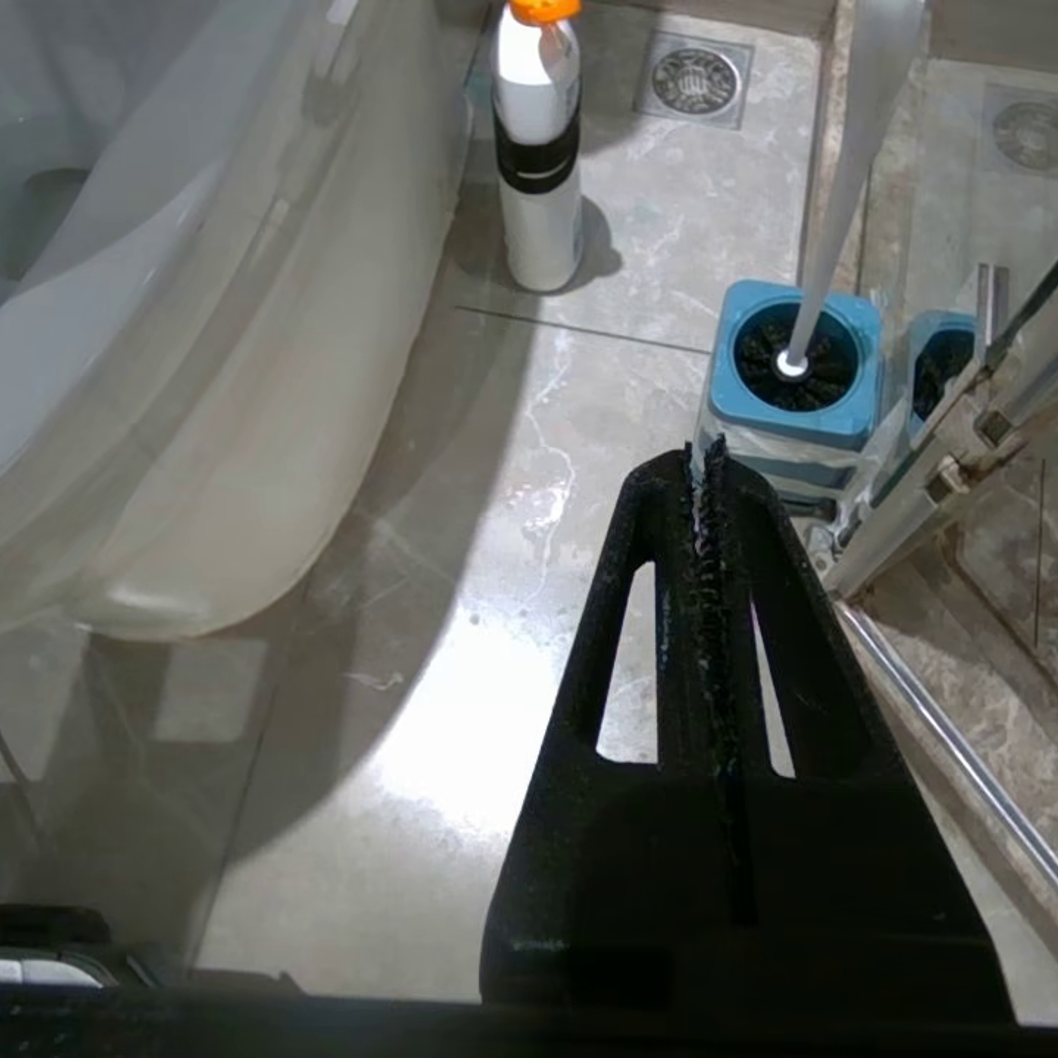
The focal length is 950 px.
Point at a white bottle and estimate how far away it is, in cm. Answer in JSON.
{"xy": [540, 53], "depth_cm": 56.1}
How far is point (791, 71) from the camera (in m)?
0.878
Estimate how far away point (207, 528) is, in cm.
54.2
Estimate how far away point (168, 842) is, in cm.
62.1
